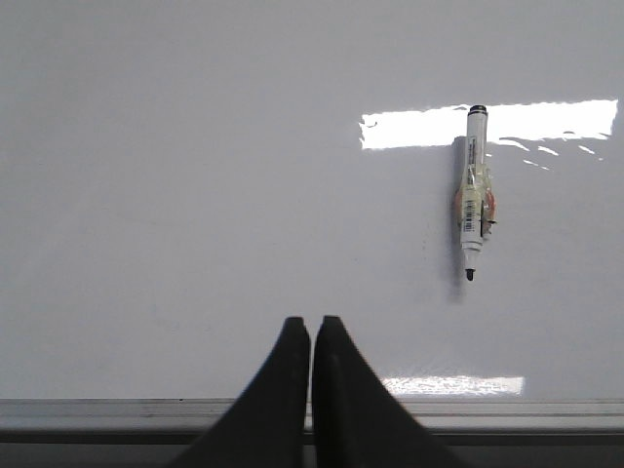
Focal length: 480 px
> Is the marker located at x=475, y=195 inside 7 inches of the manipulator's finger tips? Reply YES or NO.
NO
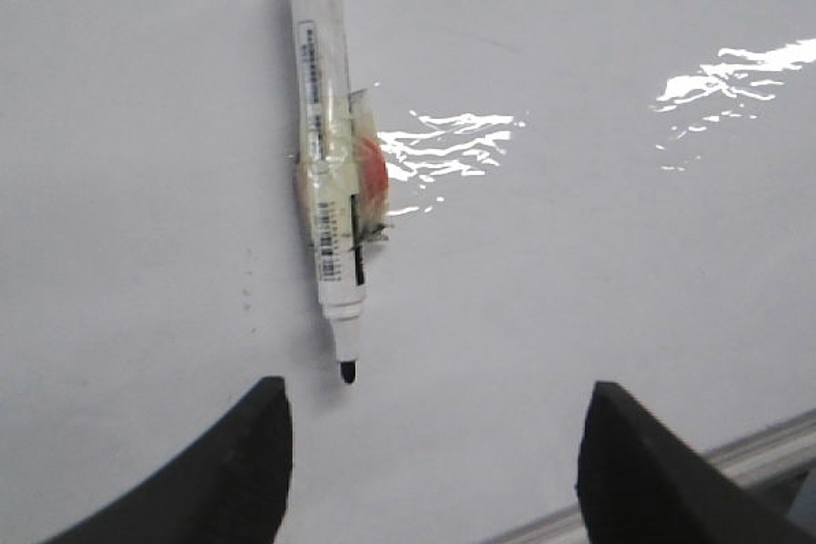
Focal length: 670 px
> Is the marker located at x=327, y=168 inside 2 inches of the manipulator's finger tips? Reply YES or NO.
NO
